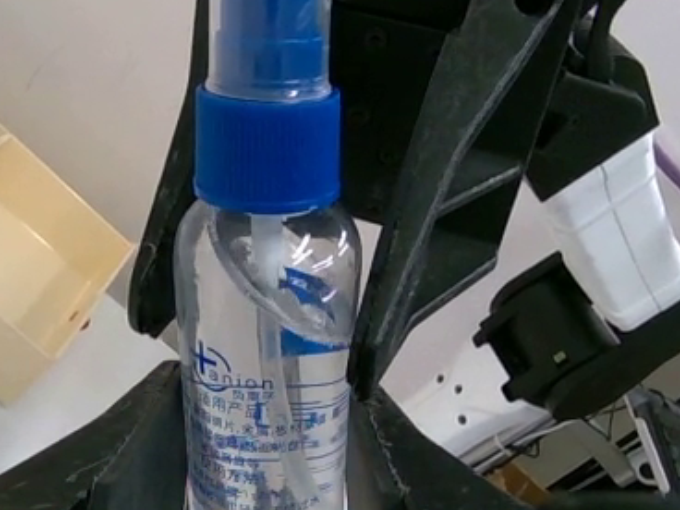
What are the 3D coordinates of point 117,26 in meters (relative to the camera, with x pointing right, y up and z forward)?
(-0.222, 0.227, 0.724)

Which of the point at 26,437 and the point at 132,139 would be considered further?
the point at 132,139

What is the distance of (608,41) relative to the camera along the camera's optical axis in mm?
275

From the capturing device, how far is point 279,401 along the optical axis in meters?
0.118

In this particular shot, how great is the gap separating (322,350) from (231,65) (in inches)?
1.83

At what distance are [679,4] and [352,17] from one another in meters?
0.636

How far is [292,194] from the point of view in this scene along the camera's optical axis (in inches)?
4.37

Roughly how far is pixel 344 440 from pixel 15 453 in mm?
515

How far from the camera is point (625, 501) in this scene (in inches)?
1.34

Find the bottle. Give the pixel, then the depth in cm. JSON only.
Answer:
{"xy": [263, 485], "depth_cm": 12.3}

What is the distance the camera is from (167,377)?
0.432ft

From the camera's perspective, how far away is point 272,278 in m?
0.112

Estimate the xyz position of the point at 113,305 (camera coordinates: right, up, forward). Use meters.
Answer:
(-0.251, -0.056, 0.789)

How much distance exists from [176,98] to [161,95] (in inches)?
0.62

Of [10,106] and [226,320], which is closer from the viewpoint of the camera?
[226,320]

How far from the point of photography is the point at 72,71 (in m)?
0.744

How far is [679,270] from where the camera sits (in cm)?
43.4
